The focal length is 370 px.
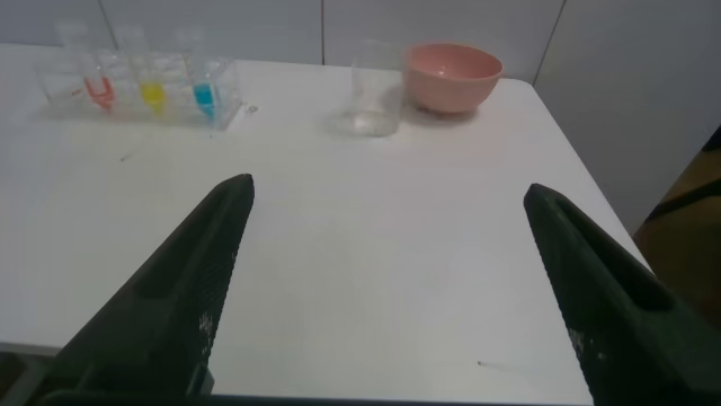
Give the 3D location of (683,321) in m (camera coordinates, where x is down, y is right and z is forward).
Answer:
(0.022, 0.064, 0.071)

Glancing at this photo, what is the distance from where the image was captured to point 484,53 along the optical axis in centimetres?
59.0

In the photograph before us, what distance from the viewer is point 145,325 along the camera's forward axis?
6.7 cm

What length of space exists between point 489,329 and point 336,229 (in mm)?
178

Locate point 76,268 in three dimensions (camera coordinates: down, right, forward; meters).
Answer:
(0.060, -0.274, 0.352)

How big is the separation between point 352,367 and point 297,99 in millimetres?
432

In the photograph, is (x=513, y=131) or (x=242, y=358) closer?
(x=242, y=358)

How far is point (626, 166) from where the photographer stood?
2.551ft

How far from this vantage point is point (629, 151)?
75.3 centimetres

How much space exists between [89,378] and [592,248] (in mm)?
108

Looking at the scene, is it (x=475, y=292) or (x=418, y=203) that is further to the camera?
(x=418, y=203)

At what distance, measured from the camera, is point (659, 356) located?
65mm

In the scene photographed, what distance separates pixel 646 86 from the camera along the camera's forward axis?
659 mm

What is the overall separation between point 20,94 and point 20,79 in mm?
65

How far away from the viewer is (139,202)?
419 mm

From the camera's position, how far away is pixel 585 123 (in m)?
0.725

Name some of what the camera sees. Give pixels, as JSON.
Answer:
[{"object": "beaker", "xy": [371, 91]}]
